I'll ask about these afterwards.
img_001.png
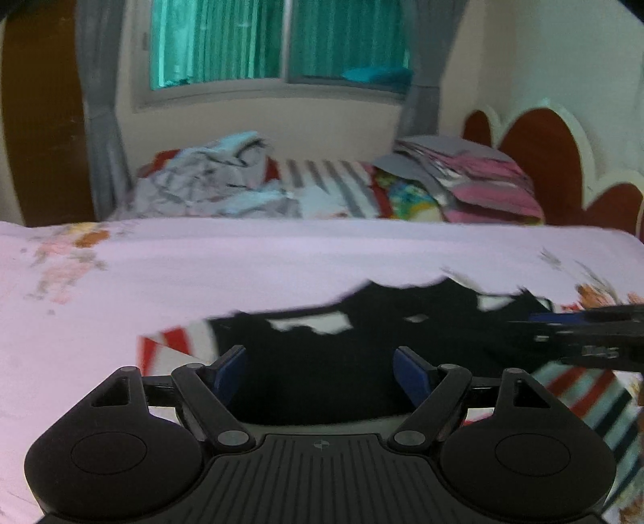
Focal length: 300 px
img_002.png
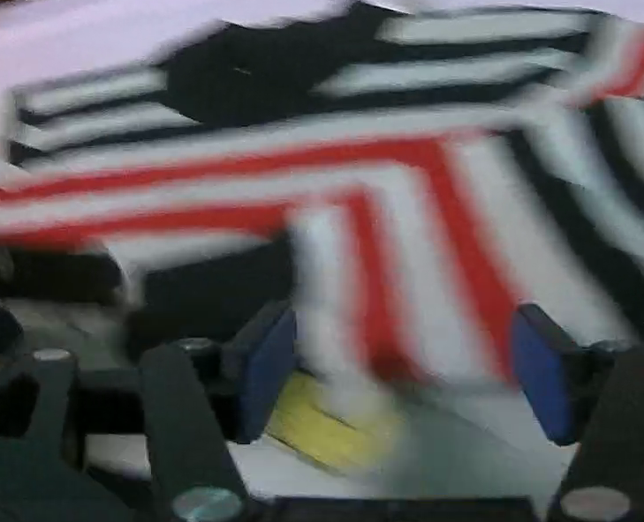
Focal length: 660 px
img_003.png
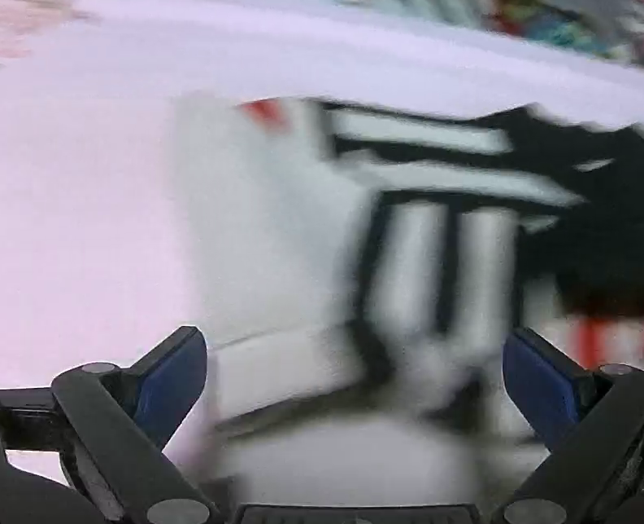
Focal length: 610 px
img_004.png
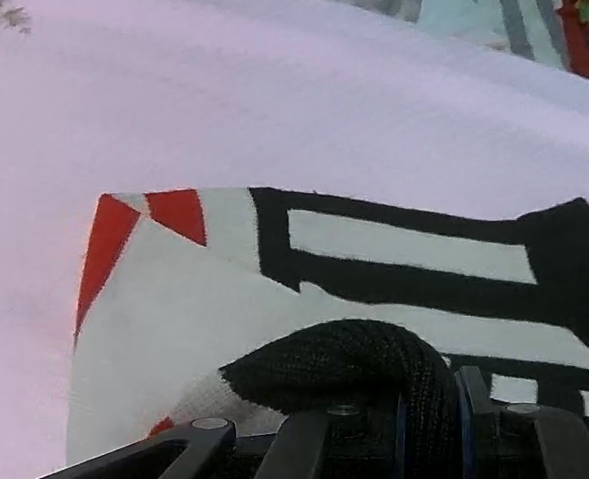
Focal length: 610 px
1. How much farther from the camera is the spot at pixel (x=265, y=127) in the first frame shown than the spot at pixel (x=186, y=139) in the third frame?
117.0 cm
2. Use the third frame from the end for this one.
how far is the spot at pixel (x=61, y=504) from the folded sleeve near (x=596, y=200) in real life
22.2 cm
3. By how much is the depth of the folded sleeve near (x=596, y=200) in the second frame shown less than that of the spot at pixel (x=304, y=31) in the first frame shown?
103.7 cm
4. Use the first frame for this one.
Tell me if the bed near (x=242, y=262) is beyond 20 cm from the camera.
Yes
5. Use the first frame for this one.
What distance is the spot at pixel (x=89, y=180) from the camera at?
131.4 cm
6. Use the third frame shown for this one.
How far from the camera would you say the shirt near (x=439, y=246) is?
28.5 cm
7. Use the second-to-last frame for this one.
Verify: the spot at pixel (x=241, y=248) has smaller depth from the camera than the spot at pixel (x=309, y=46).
Yes
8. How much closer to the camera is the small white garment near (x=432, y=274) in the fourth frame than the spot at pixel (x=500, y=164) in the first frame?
68.6 cm
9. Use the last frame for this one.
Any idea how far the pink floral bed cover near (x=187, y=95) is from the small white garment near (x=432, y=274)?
14.9 cm
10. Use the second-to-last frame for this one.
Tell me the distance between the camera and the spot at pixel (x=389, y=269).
26.8 cm
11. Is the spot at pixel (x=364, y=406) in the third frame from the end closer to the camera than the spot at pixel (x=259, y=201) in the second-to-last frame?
Yes
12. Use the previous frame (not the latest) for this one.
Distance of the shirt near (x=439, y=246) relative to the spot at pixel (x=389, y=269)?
3.3 cm
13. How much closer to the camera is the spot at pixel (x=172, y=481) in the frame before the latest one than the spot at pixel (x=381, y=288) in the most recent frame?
16.0 cm
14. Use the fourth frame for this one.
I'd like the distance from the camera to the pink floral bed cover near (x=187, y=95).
29.5 cm
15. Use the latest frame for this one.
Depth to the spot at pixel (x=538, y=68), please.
39.5 cm
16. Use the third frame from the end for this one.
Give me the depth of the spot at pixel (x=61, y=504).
5.9 cm
